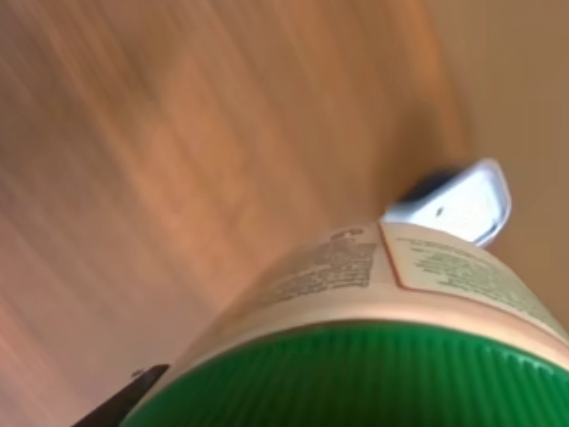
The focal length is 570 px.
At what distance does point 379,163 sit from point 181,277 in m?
0.246

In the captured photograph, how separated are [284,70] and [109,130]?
0.170 m

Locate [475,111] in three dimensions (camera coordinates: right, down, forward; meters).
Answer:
(0.232, -0.125, 0.663)

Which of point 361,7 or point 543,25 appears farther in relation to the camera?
point 361,7

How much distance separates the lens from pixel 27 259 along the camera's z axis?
449 mm

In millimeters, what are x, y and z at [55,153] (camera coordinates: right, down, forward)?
(-164, -45, 449)

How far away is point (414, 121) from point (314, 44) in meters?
0.161

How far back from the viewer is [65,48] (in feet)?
1.454

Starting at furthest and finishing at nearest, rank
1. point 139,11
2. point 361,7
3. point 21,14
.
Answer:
1. point 361,7
2. point 139,11
3. point 21,14

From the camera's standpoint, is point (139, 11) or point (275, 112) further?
point (275, 112)

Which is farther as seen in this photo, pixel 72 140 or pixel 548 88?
pixel 548 88

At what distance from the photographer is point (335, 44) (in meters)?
0.572

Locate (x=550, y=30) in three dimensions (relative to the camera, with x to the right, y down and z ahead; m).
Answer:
(0.261, -0.181, 0.519)

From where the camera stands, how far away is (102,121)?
0.463 m

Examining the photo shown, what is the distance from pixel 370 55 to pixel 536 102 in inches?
7.46

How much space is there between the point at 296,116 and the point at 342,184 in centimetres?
9.1

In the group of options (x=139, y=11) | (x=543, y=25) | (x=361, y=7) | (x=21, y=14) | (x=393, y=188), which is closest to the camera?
(x=21, y=14)

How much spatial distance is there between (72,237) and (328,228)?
0.799 ft

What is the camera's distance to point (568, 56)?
0.520 metres

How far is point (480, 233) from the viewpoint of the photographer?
0.621m

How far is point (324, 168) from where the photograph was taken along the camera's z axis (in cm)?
58.7

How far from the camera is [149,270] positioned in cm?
50.1

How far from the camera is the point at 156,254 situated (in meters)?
0.501
